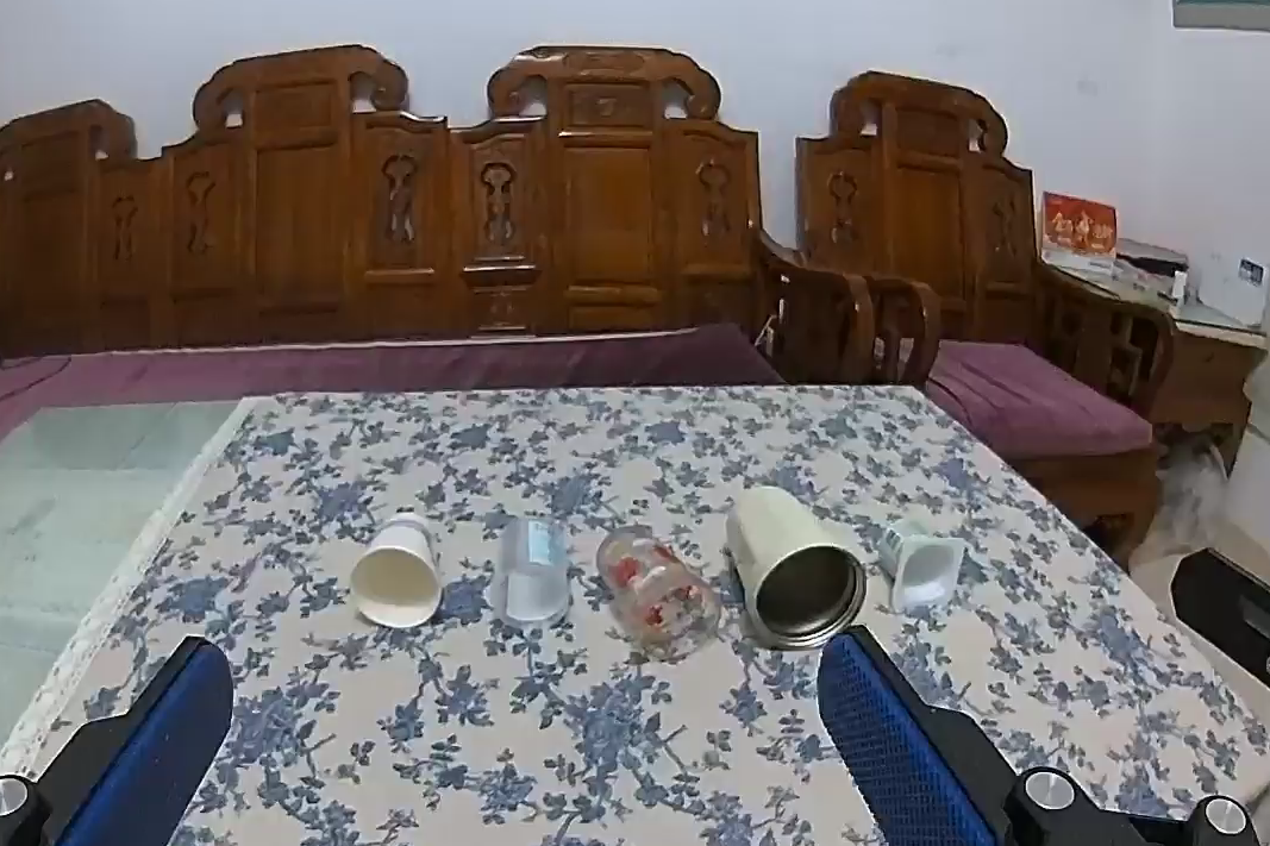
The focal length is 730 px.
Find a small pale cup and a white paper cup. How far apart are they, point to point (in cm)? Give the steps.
Small pale cup: at (921, 563), depth ~ 54.3 cm
White paper cup: at (396, 569), depth ~ 54.0 cm
Gap across the image ~ 42.9 cm
Depth gap = 54.3 - 54.0 = 0.3 cm
Straight-line distance = sqrt(gap across the image**2 + depth gap**2) = sqrt(42.9**2 + 0.3**2) = 42.9 cm
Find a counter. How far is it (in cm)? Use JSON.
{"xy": [1124, 695], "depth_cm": 41.2}
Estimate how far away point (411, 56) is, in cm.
150.5
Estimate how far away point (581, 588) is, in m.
0.601
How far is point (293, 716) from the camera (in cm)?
45.9
